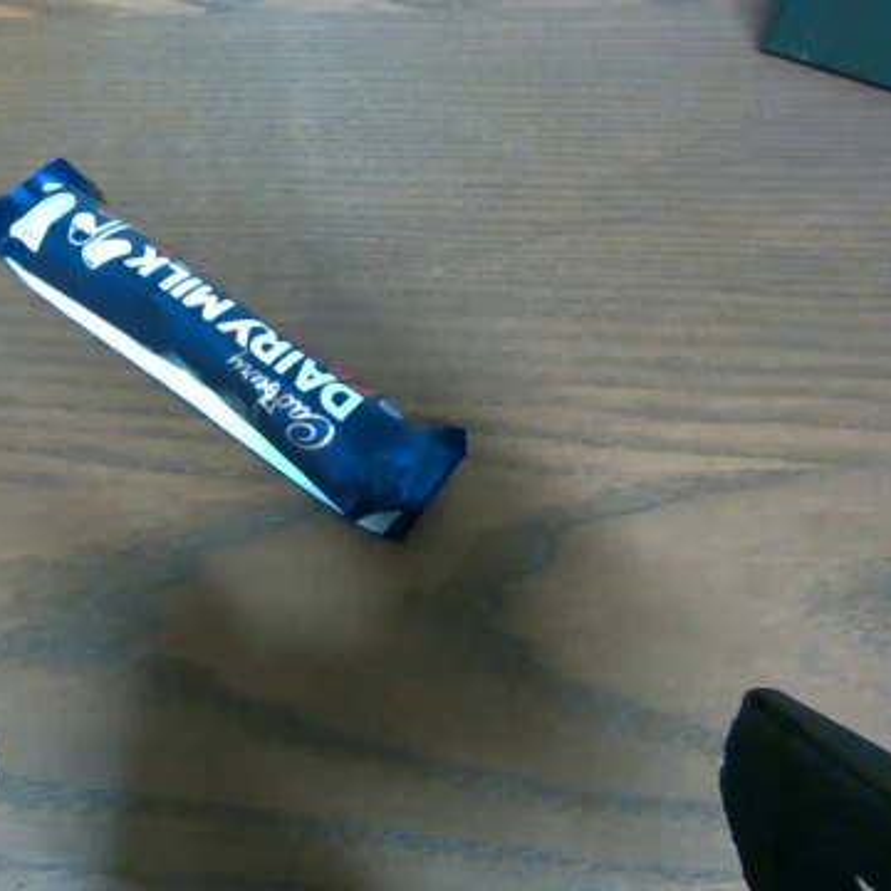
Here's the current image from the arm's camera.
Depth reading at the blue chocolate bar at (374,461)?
It's roughly 191 mm from the lens.
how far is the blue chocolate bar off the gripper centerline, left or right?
Something like 7 mm to the right.
